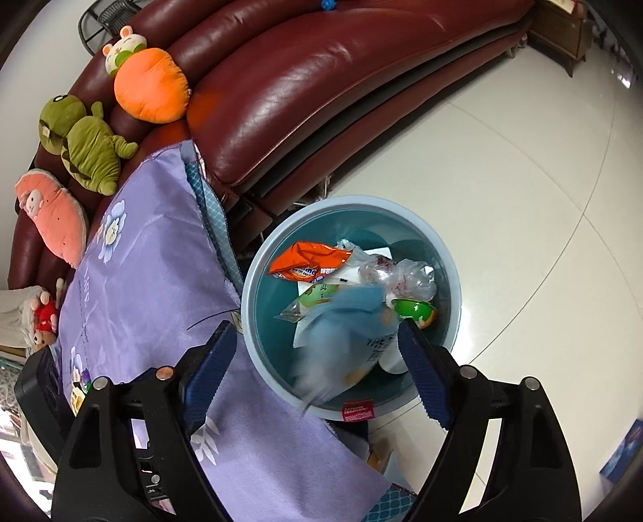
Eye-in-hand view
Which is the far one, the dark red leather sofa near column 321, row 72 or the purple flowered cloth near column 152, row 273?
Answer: The dark red leather sofa.
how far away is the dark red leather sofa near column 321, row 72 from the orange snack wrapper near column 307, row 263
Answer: 41.1 centimeters.
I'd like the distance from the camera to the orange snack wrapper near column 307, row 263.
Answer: 27.8 centimeters.
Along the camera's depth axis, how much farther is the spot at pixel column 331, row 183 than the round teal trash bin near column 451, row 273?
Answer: 61.3 centimeters.
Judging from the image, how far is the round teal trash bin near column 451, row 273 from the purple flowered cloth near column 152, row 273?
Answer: 34.3 centimeters.
